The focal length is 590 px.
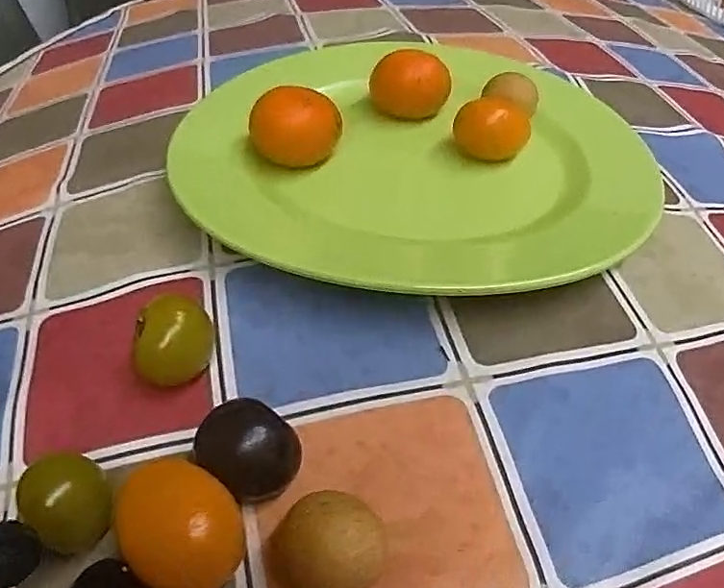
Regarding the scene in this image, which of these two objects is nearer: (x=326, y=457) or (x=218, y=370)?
(x=326, y=457)

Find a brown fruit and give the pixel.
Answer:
[331,544]

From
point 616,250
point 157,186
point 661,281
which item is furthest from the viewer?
point 157,186

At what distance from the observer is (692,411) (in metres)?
0.180

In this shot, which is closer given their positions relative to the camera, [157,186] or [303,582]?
[303,582]

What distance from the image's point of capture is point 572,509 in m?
0.154

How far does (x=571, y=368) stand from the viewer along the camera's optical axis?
0.628 ft

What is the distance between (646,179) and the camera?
247mm

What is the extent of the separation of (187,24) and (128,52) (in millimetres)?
63

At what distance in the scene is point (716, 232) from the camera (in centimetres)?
25.6

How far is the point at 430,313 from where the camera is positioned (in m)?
0.208

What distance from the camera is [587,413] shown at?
178 millimetres

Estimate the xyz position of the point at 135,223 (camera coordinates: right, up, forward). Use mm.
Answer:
(-99, 36, 251)

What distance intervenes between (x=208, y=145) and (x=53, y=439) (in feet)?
0.490

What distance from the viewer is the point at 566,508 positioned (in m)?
0.155

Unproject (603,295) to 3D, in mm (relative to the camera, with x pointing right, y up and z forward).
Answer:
(93, 3, 218)

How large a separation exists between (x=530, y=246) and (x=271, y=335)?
3.88 inches

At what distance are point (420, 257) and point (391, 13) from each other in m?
0.336
